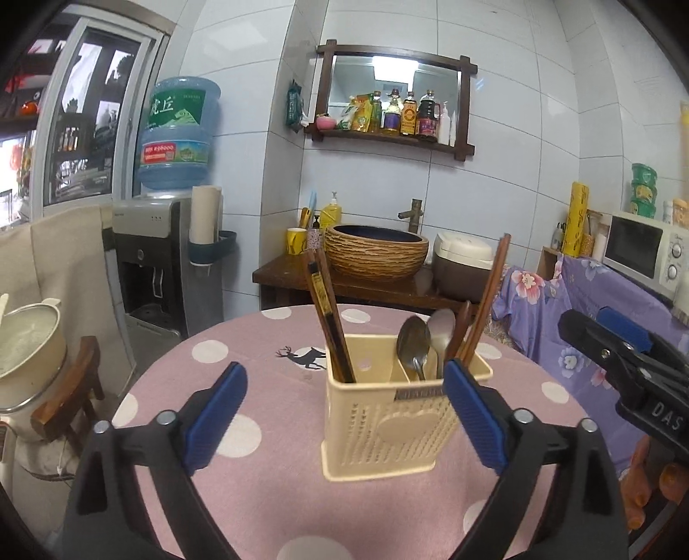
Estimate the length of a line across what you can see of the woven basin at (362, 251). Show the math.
Real size ≈ 34.3 cm
Edges: (325, 246), (424, 260)
Size in pixels = √((424 − 325)² + (260 − 246)²) = 100 px
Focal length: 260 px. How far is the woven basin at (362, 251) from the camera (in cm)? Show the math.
Distance = focal length × real size / size in pixels = 260 × 34.3 / 100 = 89.2 cm
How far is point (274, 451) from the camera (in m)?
0.259
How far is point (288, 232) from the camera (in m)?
1.098
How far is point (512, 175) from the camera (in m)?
1.009
